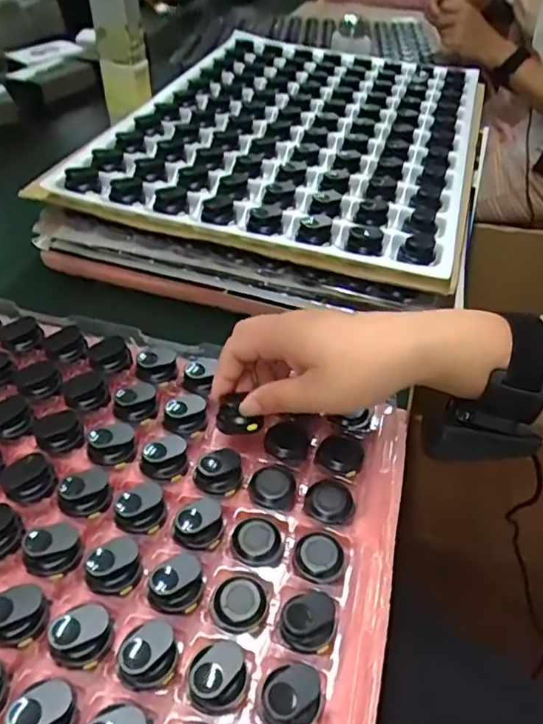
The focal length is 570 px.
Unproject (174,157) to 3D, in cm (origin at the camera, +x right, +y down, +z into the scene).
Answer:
(-9.3, -19.6, 54.7)

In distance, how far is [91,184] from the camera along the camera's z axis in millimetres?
496

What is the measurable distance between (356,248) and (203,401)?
0.174m

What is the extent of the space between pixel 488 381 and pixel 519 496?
0.384 meters

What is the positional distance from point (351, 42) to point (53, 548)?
30.61 inches

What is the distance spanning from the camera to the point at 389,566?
331 millimetres

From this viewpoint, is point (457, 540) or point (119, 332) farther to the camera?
point (457, 540)

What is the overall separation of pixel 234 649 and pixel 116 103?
0.614 m

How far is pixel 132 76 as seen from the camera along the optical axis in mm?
639

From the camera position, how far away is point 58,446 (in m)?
0.372

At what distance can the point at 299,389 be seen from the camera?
33.8 centimetres

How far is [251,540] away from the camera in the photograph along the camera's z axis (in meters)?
0.326

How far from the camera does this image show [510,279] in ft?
2.983

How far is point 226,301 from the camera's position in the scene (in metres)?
0.508

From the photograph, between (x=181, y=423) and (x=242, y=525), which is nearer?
(x=242, y=525)

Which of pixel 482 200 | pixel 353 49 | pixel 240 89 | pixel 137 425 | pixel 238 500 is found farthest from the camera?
pixel 482 200

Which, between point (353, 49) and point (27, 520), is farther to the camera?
point (353, 49)

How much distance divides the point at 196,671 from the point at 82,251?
14.53 inches

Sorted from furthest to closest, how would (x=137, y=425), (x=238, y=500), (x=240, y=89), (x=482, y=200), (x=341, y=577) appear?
(x=482, y=200) > (x=240, y=89) > (x=137, y=425) > (x=238, y=500) > (x=341, y=577)

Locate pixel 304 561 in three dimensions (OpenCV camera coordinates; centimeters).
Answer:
(1.9, 11.3, 32.1)

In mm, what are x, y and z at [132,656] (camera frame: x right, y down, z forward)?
(-66, 141, 273)

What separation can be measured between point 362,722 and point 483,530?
0.443 m

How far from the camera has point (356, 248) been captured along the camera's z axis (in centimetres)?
45.0
